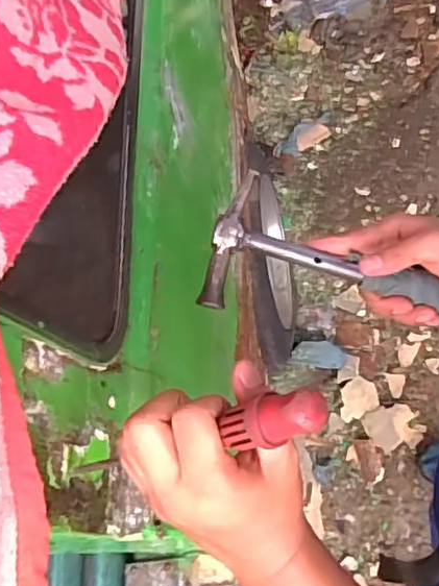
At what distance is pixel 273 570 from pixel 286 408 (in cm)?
12.0

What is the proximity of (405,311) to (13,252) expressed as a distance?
28.2 cm

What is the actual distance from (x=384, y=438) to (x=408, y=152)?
776mm

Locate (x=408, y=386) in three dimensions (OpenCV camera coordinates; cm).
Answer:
(45.7, 22.2, 137.7)

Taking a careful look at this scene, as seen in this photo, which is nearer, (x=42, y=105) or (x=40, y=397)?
(x=42, y=105)

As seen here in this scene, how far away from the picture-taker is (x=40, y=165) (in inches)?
13.19

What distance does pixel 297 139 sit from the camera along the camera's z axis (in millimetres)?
1668

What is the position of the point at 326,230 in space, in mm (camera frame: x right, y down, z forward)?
(301, -170, 1586)

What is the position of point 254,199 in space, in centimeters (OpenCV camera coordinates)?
(7.7, -18.1, 114.2)

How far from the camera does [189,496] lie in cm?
31.1

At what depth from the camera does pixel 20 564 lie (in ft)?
1.260

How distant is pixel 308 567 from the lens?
0.338 metres

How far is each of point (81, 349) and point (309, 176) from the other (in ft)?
4.140

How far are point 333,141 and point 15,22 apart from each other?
1339 mm

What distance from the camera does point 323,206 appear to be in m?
1.593

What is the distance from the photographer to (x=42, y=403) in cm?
42.5

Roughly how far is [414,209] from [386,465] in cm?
66.6

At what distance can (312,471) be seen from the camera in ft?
4.454

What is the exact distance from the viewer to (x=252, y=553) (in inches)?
13.30
